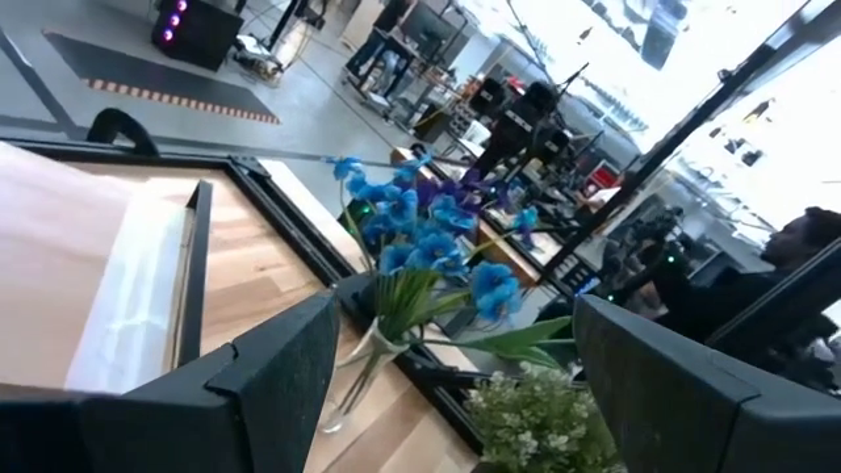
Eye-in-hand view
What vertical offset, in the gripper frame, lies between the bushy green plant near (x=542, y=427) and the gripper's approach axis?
0.296 m down.
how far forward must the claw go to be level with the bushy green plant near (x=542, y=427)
0.270 m.
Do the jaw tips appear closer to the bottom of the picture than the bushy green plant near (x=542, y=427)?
No.
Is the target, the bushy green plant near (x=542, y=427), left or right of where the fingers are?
Right.
